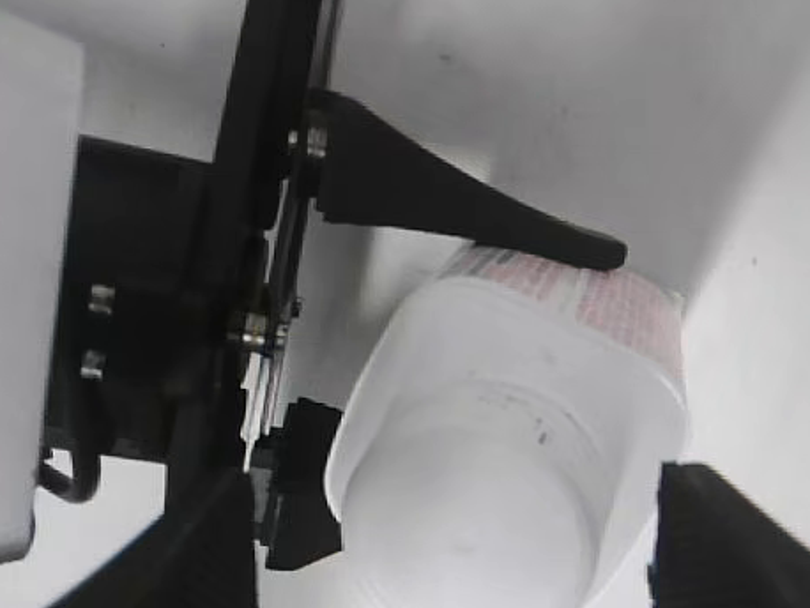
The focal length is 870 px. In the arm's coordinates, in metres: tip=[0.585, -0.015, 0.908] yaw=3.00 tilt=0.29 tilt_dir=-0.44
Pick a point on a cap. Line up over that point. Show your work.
Cap: pixel (471, 532)
Where the gripper would land: (457, 531)
Error right in the image ≈ 0.002 m
Error up in the image ≈ 0.001 m
Image right, in the arm's axes = (cos(yaw), sin(yaw)) = (cos(3.00), sin(3.00)) = (-0.990, 0.141)
Image up, in the arm's axes = (-sin(yaw), cos(yaw)) = (-0.141, -0.990)
Move = error right × image right + error up × image up = 0.002 × (-0.990, 0.141) + 0.001 × (-0.141, -0.990) = (-0.002, -0.001) m
Target = tip + move = (0.585, -0.015) + (-0.002, -0.001) = (0.583, -0.016) m
Length of the move = √((-0.002)² + (-0.001)²) = 0.002 m
Already lined up (within 0.02 m)? 0.002 < 0.02, so yes
